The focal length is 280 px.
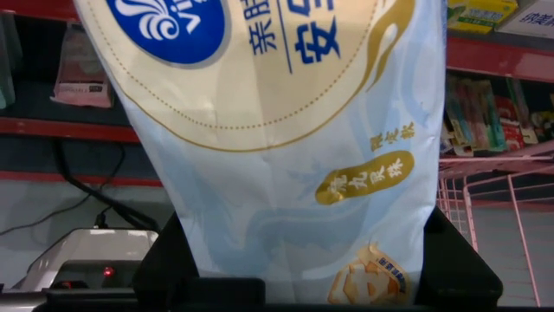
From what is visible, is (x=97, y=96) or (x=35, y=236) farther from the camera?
(x=35, y=236)

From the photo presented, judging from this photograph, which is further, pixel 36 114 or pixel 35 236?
pixel 35 236

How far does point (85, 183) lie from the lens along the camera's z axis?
997 millimetres

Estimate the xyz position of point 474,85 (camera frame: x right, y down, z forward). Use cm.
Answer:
(52.4, -18.8, 75.3)

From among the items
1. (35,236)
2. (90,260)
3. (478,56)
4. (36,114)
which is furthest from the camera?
(35,236)

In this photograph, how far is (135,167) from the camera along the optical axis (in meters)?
0.998

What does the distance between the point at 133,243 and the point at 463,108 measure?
997mm

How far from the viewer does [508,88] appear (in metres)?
0.765

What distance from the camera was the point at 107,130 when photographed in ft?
2.220

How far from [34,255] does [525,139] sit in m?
1.594

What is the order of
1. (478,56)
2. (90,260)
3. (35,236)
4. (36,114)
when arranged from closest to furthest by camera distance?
(478,56) < (36,114) < (90,260) < (35,236)

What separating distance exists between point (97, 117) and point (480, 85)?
972mm

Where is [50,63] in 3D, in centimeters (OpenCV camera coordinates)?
(-54.5, -22.4, 68.7)

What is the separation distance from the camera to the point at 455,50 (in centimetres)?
37.9

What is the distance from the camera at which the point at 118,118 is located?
0.673m

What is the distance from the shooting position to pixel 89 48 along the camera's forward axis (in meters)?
0.664

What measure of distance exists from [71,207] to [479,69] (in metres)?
1.278

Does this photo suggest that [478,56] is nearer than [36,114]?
Yes

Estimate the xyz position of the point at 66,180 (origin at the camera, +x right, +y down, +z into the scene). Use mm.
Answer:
(-717, 83, 970)

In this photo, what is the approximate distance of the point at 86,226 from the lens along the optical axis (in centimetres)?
105.7

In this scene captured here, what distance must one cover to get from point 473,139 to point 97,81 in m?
0.927

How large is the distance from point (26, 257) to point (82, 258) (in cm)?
38.5

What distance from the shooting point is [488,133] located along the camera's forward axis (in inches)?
28.98
